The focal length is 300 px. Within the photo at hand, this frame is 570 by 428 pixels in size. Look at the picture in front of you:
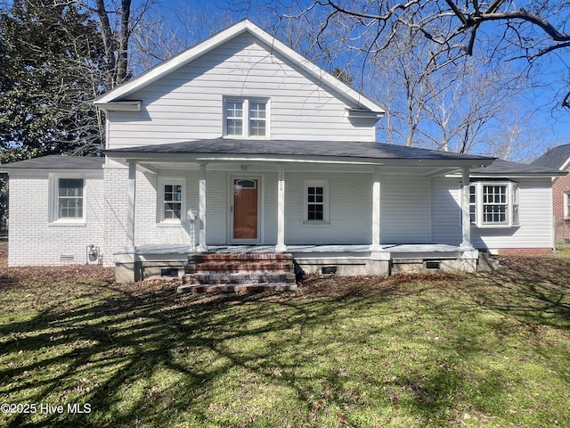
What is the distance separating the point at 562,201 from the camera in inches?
806

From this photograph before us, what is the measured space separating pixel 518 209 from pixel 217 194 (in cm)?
1206

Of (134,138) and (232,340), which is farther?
(134,138)

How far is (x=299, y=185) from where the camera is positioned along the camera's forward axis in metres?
10.6

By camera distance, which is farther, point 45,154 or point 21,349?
point 45,154

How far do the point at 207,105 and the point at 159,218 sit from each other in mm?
4160

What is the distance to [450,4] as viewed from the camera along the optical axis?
448 cm

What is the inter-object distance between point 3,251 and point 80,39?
40.4 ft

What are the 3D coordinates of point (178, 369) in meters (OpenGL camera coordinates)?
(-1.30, -1.90, -3.65)

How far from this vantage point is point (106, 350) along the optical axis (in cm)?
414

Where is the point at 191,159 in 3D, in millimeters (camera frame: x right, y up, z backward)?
(-2533, 1477, -8031)

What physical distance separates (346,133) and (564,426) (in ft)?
31.1

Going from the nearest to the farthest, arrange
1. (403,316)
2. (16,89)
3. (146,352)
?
(146,352), (403,316), (16,89)

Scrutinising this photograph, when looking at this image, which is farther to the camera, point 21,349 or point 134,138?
point 134,138

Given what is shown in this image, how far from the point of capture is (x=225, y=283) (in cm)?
733

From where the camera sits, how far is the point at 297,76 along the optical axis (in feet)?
34.8

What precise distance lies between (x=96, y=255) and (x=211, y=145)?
5585mm

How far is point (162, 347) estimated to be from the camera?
424 cm

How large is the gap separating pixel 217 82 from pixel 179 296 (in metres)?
7.30

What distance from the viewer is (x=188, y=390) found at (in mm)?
3242

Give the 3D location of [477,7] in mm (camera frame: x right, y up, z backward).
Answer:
(3001, 3209, -4637)

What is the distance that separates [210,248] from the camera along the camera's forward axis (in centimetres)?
905

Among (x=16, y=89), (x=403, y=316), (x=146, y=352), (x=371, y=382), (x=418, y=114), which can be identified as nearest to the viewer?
(x=371, y=382)
